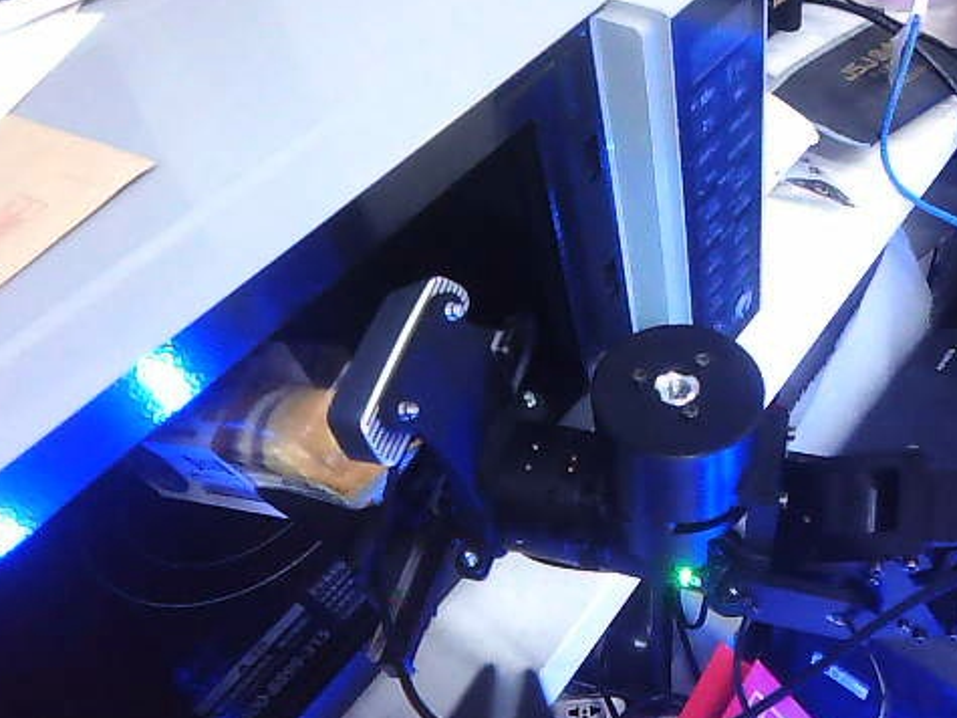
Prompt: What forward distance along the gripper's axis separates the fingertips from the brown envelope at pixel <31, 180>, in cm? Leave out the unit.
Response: 24

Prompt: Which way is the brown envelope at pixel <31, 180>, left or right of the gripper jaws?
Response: left

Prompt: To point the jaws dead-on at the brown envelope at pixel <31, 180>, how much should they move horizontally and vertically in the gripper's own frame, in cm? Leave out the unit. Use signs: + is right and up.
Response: -19, -4

